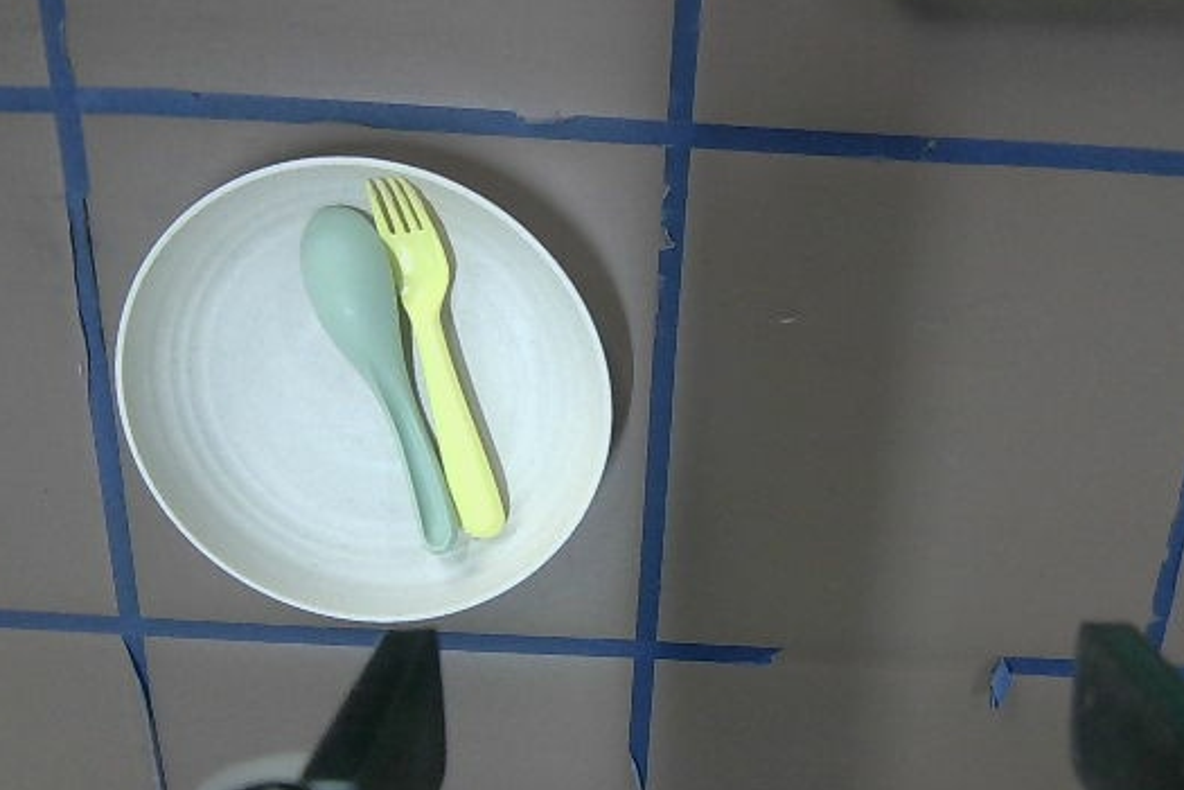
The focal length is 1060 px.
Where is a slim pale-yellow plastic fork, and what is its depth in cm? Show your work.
Pixel: (402, 215)
Edges: (394, 179), (493, 535)
Apparent span = √((493 - 394)² + (535 - 179)²) = 370 px
Real span ≈ 15.5 cm
Depth = focal length × real span / apparent span = 1060 × 15.5 / 370 = 44.4 cm
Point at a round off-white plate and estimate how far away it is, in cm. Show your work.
Pixel: (262, 443)
Edges: (118, 390), (607, 390)
Apparent span = 607 - 118 = 489 px
Real span ≈ 19.5 cm
Depth = focal length × real span / apparent span = 1060 × 19.5 / 489 = 42.3 cm
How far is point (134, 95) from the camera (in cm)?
40.9
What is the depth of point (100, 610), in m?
0.485
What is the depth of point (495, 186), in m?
0.423
